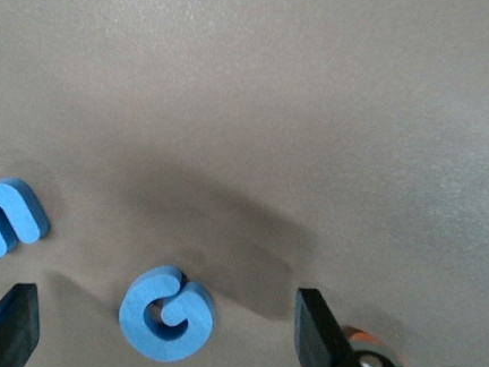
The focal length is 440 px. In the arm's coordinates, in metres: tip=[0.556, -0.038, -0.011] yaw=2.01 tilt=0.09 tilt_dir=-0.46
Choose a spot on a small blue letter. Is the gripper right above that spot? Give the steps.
Small blue letter: at (170, 340)
Spot straight below the gripper: (167, 307)
Offset right in the picture: about 0.003 m
Offset up in the picture: about -0.005 m
Picture right, in the arm's axes = (cos(yaw), sin(yaw)) = (cos(2.01), sin(2.01)) = (-0.425, 0.905)
Picture up, in the arm's axes = (-sin(yaw), cos(yaw)) = (-0.905, -0.425)
Move = offset right * picture right + offset up * picture up = 0.003 * (-0.425, 0.905) + (-0.005) * (-0.905, -0.425) = (0.003, 0.005) m
Goal = tip + move = (0.556, -0.038) + (0.003, 0.005) = (0.559, -0.033) m
Length of the move = sqrt(0.003^2 + 0.005^2) = 0.006 m
Lined up (within 0.02 m)? 0.006 < 0.02, so yes
